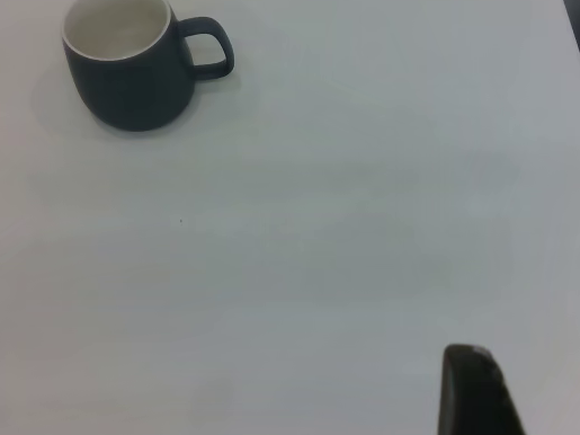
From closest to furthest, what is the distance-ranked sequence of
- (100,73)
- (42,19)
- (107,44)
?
(100,73), (107,44), (42,19)

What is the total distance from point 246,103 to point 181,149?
0.066 metres

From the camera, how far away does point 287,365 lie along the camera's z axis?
46.7cm

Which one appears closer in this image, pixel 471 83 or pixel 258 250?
pixel 258 250

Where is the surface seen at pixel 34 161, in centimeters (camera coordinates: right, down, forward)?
(-20.1, -4.4, 54.8)

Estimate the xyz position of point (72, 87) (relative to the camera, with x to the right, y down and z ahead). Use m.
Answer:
(-0.181, -0.109, 0.579)

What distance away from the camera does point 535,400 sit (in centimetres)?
45.0

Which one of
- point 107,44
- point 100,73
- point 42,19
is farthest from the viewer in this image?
point 42,19

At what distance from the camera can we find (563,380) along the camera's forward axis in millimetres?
455

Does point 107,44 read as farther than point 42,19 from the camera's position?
No

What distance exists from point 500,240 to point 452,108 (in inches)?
4.75

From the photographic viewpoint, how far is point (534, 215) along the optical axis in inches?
20.05

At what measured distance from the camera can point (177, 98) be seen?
54.7cm

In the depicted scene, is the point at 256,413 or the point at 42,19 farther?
the point at 42,19

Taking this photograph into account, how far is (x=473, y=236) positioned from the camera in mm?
504

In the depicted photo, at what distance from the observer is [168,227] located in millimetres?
518

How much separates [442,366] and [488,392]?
371 millimetres

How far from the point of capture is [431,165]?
533 millimetres

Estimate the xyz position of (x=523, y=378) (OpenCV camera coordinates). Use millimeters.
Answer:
(155, 107, 457)

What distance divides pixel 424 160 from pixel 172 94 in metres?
0.204

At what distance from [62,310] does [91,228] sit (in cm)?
6.5

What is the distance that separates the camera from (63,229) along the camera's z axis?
0.520 metres

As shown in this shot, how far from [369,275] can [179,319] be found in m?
0.138
